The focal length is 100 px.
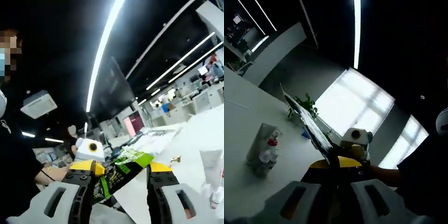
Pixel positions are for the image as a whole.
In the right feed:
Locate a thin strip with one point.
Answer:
(236,103)

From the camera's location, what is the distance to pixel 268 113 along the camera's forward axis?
0.683 meters

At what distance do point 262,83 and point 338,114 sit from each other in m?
3.213

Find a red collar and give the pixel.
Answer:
(272, 141)

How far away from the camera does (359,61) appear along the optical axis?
8.001 feet

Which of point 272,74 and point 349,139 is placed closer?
point 349,139

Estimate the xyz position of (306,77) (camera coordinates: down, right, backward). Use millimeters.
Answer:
(-1127, -937, -2964)

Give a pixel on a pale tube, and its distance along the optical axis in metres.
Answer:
(258, 142), 0.202 metres

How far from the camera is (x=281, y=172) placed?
31.3 centimetres

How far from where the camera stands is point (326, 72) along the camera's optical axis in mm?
2964

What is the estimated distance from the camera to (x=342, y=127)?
2597 millimetres

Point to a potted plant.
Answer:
[302,103]

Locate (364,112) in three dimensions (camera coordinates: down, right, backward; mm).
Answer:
(19, 783, -2622)

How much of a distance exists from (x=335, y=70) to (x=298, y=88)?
1.313 metres

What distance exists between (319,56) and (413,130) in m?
4.051

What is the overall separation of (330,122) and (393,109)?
6.064 feet

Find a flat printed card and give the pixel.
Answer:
(307,126)

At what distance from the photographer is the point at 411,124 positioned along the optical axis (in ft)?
7.739

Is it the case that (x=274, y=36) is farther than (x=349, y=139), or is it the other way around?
(x=274, y=36)

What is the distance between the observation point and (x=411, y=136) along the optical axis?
7.494ft

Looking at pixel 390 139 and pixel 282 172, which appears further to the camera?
pixel 390 139

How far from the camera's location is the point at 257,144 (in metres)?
0.203
